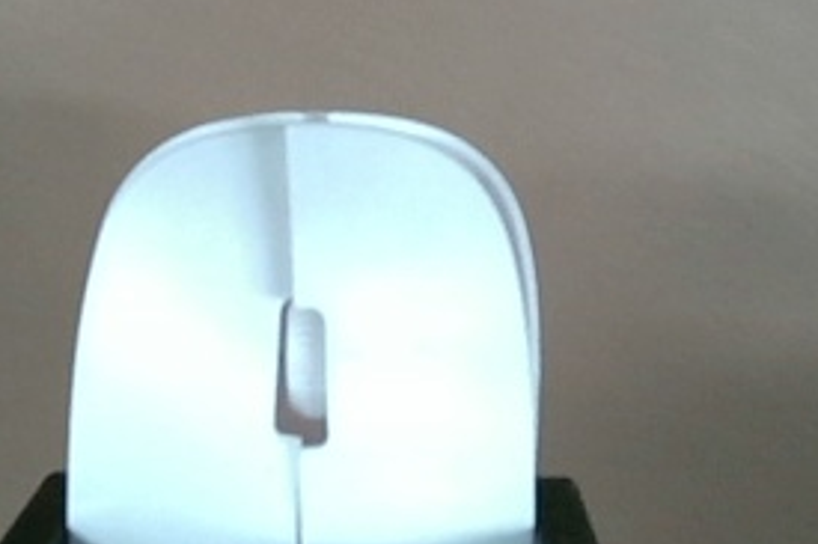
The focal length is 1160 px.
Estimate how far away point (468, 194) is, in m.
0.132
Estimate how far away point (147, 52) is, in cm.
27.9
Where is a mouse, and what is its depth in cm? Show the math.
Pixel: (301, 405)
Opposite edges: (69, 474), (533, 474)
Size in the image = 533 - 69 = 464 px
True size ≈ 5.3 cm
Distance = focal length * true size / size in the image = 1160 * 5.3 / 464 = 13.2 cm
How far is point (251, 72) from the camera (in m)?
0.280
